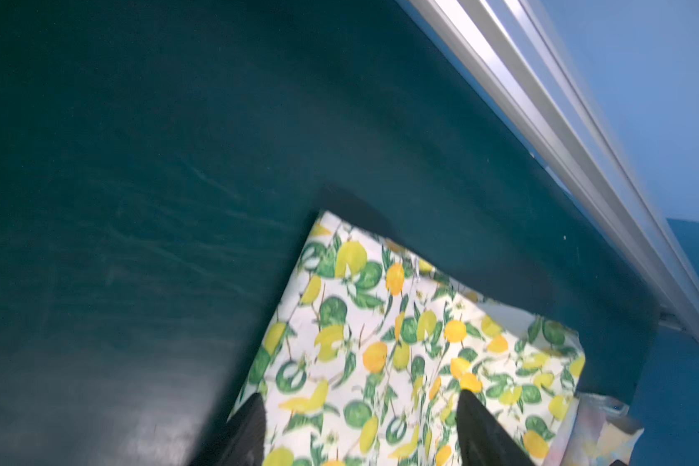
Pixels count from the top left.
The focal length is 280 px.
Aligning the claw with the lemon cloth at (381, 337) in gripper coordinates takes 0.014 metres right and 0.075 metres down.
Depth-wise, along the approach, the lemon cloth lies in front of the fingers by 0.089 metres.
